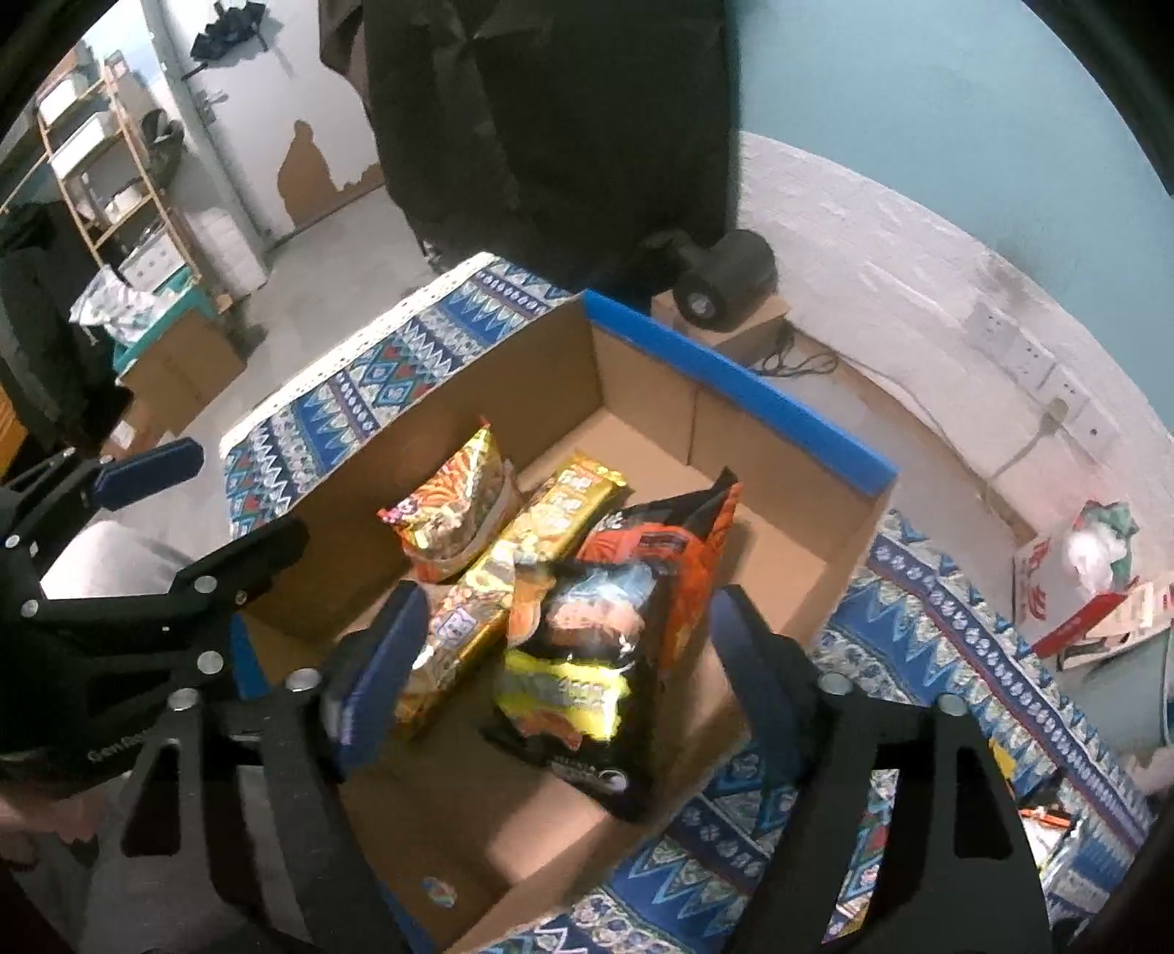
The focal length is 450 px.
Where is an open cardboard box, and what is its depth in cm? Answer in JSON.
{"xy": [734, 388], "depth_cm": 23.1}
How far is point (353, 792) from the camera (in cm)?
17.1
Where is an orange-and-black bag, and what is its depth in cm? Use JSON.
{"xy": [660, 543], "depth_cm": 21.4}
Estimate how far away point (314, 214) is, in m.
1.79
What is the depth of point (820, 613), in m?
0.16
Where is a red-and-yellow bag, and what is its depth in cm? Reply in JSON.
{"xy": [447, 514], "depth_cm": 25.0}
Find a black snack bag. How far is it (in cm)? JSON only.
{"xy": [579, 660], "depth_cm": 17.1}
